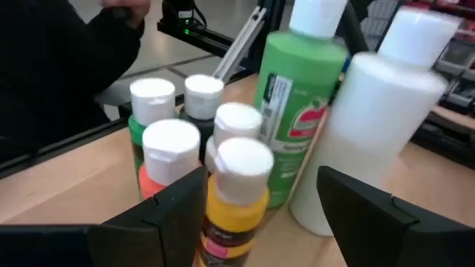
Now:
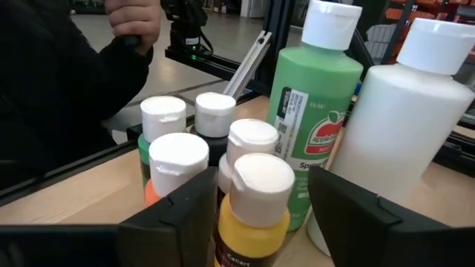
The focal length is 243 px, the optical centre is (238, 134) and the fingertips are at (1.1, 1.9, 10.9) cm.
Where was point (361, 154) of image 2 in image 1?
[342, 139]
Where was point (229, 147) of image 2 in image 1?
[215, 130]
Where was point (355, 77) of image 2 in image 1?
[339, 65]
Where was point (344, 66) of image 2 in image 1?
[328, 54]
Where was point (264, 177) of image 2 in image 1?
[246, 160]
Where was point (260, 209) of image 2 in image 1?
[242, 190]
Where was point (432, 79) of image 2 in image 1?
[409, 71]
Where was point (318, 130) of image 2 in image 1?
[301, 116]
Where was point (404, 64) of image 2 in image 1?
[386, 55]
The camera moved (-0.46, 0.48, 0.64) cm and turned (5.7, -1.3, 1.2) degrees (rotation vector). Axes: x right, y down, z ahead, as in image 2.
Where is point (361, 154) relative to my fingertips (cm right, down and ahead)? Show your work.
Same point in image 1: (342, 139)
Lens distortion: small, but the point shifts too little to triangulate reliably
Depth by eye ~ 13.9 cm
Right of the camera = (x - centre x) * depth / focal length = (361 - 238) * 13.9 / 243 = 7.0 cm
Down from the camera = (y - centre y) * depth / focal length = (154 - 134) * 13.9 / 243 = 1.1 cm
Offset = (right, down, depth) - fingertips = (7.0, 1.1, 13.9) - (1.1, 1.9, 10.9) = (5.9, -0.8, 3.0) cm
Is that point where the fingertips would close? no
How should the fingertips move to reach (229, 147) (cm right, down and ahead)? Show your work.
Same point in image 1: (215, 130)
Lens distortion: small
Without the rotation = (215, 130) rotated by (-5.7, 1.3, -1.2) degrees = (221, 155)
Shift in x = 221 - 229 = -8 px, too small to triangulate
Depth by eye ~ 12.8 cm
Right of the camera = (x - centre x) * depth / focal length = (229 - 238) * 12.8 / 243 = -0.5 cm
Down from the camera = (y - centre y) * depth / focal length = (147 - 134) * 12.8 / 243 = 0.7 cm
Offset = (right, down, depth) - fingertips = (-0.5, 0.7, 12.8) - (1.1, 1.9, 10.9) = (-1.6, -1.2, 1.9) cm
Is that point where the fingertips would close? no
